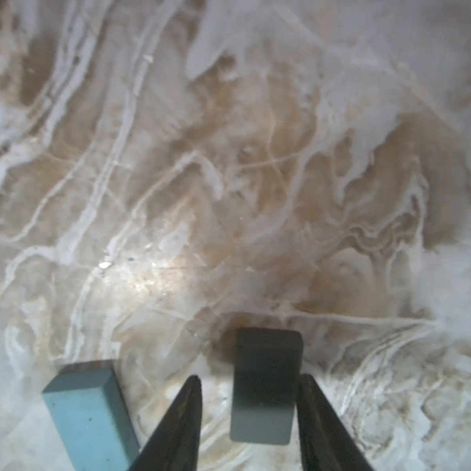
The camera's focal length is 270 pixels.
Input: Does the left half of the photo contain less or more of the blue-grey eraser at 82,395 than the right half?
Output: More
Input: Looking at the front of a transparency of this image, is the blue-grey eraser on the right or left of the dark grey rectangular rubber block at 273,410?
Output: Left
